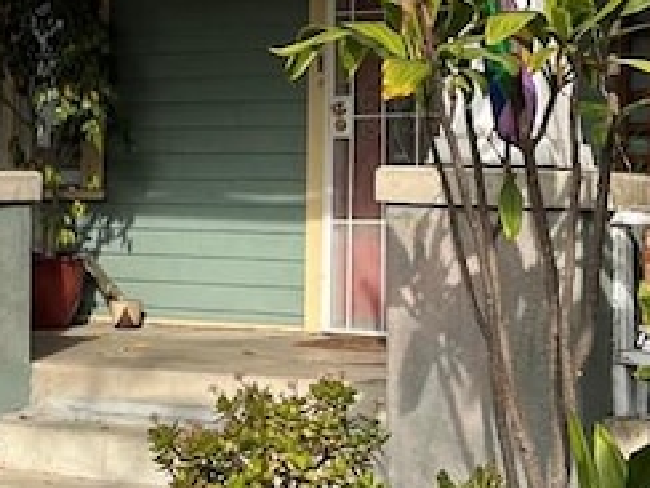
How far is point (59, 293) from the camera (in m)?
7.746
